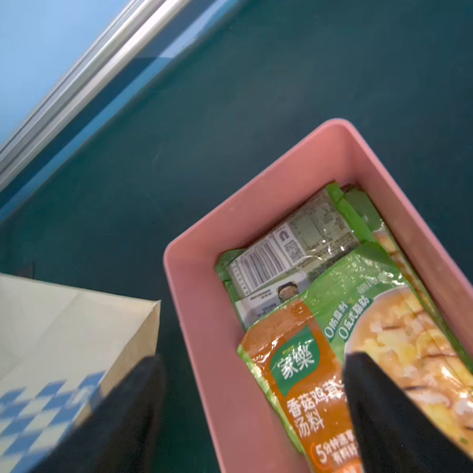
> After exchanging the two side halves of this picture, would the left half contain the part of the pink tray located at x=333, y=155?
yes
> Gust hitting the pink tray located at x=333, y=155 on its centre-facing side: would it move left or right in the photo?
right
